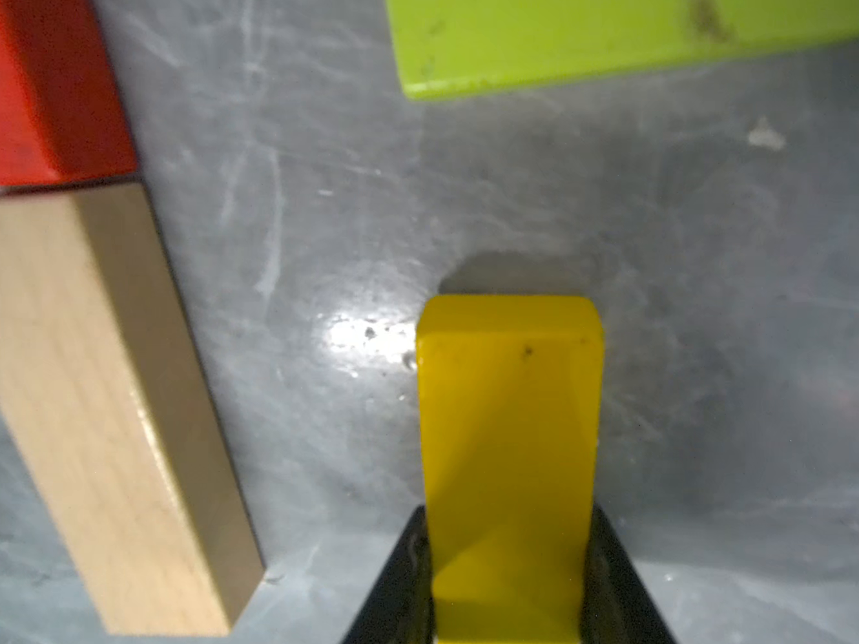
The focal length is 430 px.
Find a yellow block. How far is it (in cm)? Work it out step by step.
Position in the image: (508, 354)
Edge pixels: (425, 487), (592, 487)
Size in the image = 592 - 425 = 167 px
Physical size ~ 2.8 cm
Depth = focal length * physical size / size in the image = 430 * 2.8 / 167 = 7.2 cm
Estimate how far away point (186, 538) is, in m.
0.09
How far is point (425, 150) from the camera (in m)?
0.07
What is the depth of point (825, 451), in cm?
8.6
